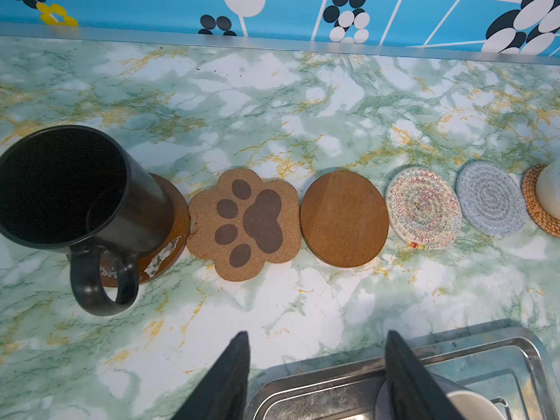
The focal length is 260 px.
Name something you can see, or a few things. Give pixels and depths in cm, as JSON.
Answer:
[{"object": "brown disc", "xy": [173, 238], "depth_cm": 28.3}, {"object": "black mug", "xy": [64, 190], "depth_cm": 23.7}, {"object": "paw coaster", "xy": [247, 226], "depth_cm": 29.7}]

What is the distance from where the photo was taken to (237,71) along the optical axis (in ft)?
1.156

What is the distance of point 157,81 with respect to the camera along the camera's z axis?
1.113ft

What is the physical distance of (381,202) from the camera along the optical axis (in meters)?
0.308

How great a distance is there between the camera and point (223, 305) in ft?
0.916

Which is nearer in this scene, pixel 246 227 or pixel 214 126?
pixel 246 227

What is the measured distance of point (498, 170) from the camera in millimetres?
335

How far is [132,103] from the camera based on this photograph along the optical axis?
1.079ft

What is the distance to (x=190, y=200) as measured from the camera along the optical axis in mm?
305

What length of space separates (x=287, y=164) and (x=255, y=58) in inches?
6.13

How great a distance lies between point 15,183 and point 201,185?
14.3 cm

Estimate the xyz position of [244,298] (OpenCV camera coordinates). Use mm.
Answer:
(-35, 86, 282)

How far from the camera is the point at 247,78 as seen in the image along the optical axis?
0.351 meters

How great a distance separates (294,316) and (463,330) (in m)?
0.201

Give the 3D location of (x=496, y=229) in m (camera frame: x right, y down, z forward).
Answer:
(0.290, 0.025, 0.312)

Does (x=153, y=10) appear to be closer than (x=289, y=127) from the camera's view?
No

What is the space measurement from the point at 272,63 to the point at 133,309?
0.323 metres

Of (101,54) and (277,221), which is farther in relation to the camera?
(101,54)
